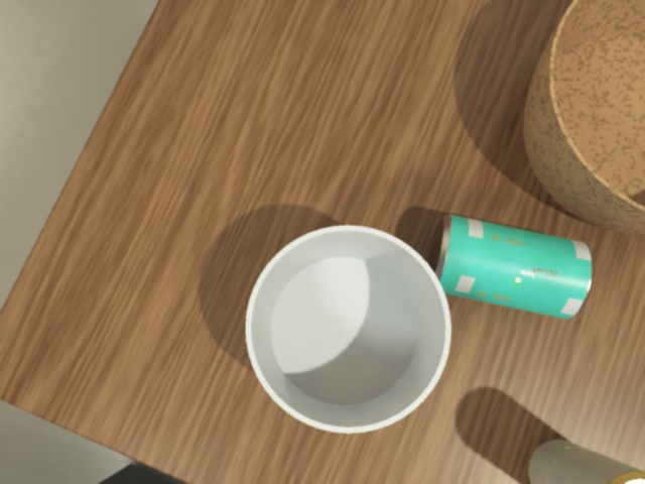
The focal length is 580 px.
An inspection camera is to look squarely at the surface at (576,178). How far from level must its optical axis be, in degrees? 4
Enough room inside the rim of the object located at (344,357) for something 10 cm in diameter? yes
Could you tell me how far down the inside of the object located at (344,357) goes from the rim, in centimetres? 9
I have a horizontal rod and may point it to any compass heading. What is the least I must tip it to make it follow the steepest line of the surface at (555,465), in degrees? 90
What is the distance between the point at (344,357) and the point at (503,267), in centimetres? 15
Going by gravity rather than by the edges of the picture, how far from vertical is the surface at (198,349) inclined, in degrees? 90
